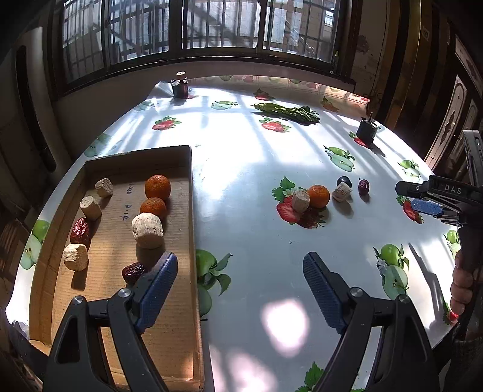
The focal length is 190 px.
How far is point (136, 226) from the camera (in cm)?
16.7
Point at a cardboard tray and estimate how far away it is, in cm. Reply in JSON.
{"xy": [173, 342], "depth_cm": 12.3}
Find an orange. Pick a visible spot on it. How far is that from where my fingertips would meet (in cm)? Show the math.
Where the fingertips would meet: pixel (240, 251), depth ≈ 13.1 cm
Orange: pixel (319, 195), depth ≈ 23.0 cm
Ahead = object depth - fingertip depth = 23.0 - 13.1 = 9.9 cm
Right of the fingertips ≈ 10.4 cm
Down from the fingertips ≈ -4.5 cm
Total distance = sqrt(ahead^2 + right^2 + down^2) = sqrt(9.9^2 + 10.4^2 + (-4.5)^2) = 15.0 cm
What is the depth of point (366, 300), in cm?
6.1
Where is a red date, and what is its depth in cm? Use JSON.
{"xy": [84, 237], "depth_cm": 16.5}
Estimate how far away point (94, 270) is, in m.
0.154
